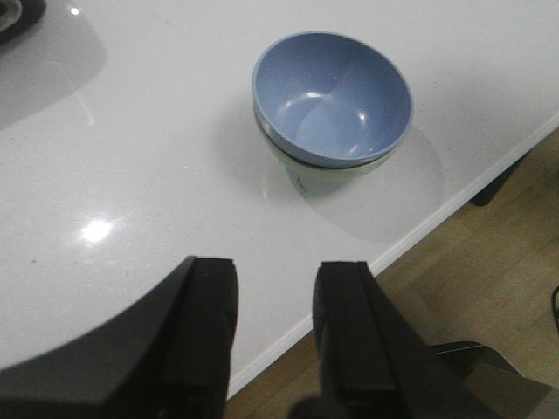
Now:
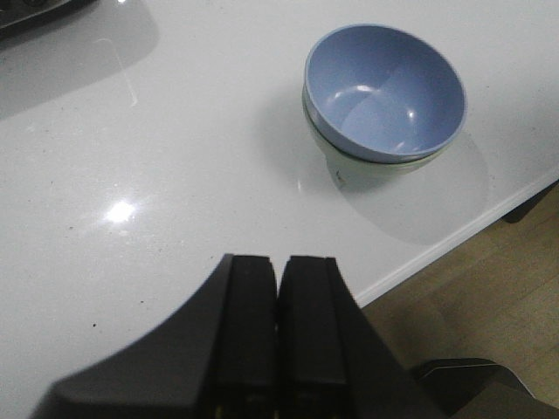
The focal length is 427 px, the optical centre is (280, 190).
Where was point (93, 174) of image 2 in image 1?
[52, 204]
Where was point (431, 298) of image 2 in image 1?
[412, 287]
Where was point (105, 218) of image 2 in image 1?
[68, 248]
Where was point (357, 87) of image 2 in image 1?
[307, 94]
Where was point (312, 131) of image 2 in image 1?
[267, 142]
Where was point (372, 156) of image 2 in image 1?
[326, 162]
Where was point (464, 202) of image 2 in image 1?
[421, 196]
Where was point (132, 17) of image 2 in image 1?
[80, 41]
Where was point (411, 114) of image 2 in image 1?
[362, 117]
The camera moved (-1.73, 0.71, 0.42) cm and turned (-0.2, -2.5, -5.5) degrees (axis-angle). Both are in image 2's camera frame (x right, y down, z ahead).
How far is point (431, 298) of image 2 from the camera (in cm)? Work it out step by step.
Same point in image 1: (412, 287)
Lens distortion: small
With the camera's turn undone = (412, 287) rotated by (0.2, 2.5, 5.5) degrees = (423, 300)
Parallax in x = 423 - 431 = -8 px, too small to triangulate
Estimated depth ≈ 103.0 cm
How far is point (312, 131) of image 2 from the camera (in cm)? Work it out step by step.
Same point in image 1: (267, 142)
Lens distortion: small
With the camera's turn undone = (267, 142) rotated by (0.2, 2.5, 5.5) degrees = (290, 140)
Parallax in x = 290 - 312 = -22 px
Pixels from centre = 290 - 280 = 10 px
Depth = (focal length × move right - pixels from centre × move ahead) / parallax = (427 × (-1.73) - 10 × 0.42) / (-22) = (-738.71 - 4.2) / (-22) = -742.91 / (-22) = 33.8 cm
